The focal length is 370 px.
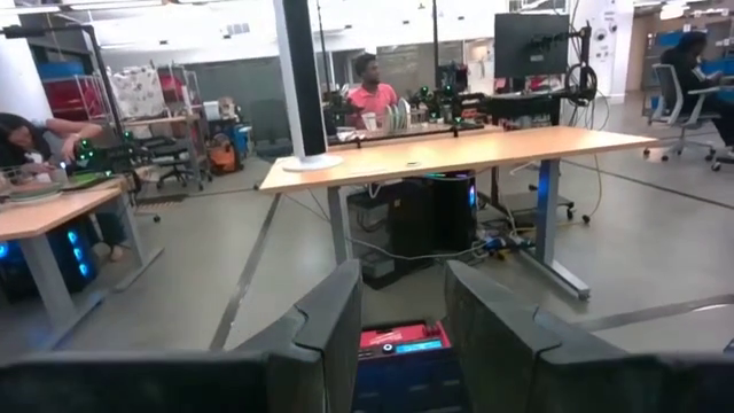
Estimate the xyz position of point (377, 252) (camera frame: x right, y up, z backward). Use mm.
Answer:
(44, -253, -2217)

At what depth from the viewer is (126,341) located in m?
1.909

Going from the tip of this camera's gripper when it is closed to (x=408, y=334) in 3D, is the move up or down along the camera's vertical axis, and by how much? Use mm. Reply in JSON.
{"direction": "down", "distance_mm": 363}

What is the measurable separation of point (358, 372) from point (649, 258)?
1.999 m

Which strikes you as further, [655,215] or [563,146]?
[655,215]

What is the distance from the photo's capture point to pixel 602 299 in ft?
6.040

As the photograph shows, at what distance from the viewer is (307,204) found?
3.842 meters

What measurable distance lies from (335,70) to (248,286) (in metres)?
2.850

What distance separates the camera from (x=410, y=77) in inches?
168.07

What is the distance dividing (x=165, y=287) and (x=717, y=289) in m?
3.122

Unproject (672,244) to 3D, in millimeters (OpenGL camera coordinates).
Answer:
(1863, -213, -2264)

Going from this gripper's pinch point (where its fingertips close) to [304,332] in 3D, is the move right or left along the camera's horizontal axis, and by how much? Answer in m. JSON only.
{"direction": "left", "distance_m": 0.021}

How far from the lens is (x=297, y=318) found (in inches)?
2.73

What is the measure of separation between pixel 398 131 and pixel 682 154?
3.764 metres

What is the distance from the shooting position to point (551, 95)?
246.2cm

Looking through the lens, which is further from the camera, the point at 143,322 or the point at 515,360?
the point at 143,322

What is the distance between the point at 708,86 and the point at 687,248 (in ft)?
6.168

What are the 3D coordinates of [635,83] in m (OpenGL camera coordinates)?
(3.338, 1.600, -4.620)

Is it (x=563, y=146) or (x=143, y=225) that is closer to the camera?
(x=563, y=146)

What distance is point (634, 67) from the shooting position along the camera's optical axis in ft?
14.978

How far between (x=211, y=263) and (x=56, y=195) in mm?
1003

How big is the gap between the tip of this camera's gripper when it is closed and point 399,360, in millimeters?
1054

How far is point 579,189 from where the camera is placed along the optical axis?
334.6 cm

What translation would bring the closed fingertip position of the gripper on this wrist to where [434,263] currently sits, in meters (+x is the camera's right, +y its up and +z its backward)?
(0.393, -0.315, -2.246)

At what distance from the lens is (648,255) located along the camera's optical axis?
2195 millimetres

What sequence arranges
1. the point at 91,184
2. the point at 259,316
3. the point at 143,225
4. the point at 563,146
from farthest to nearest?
the point at 143,225
the point at 91,184
the point at 259,316
the point at 563,146

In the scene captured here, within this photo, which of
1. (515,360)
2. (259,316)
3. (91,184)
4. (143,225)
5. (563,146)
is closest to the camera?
(515,360)
